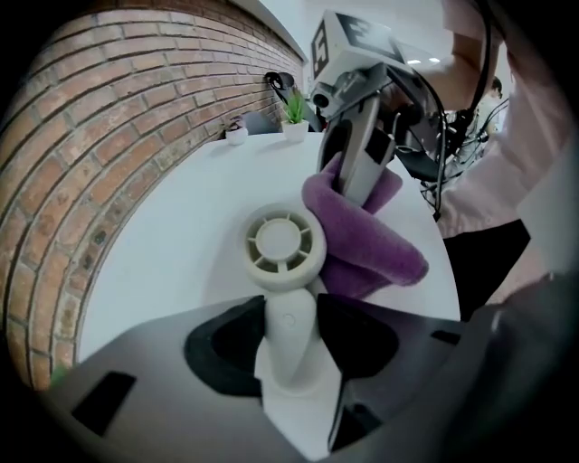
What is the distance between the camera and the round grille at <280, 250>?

3.4 inches, roughly.

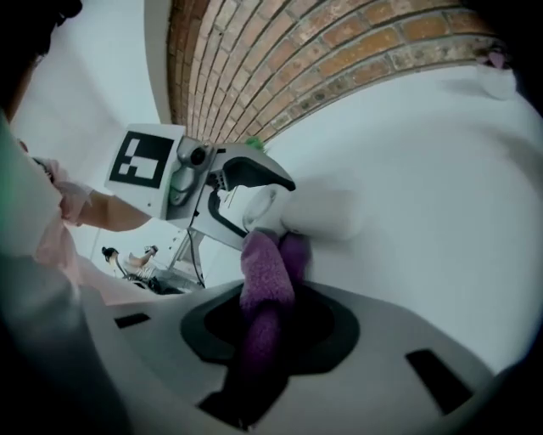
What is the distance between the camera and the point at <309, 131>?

11.7 inches, roughly.

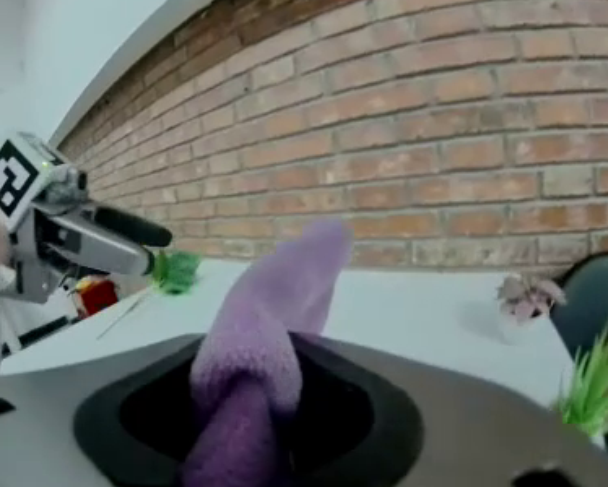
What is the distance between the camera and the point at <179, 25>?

19.1 inches, roughly.

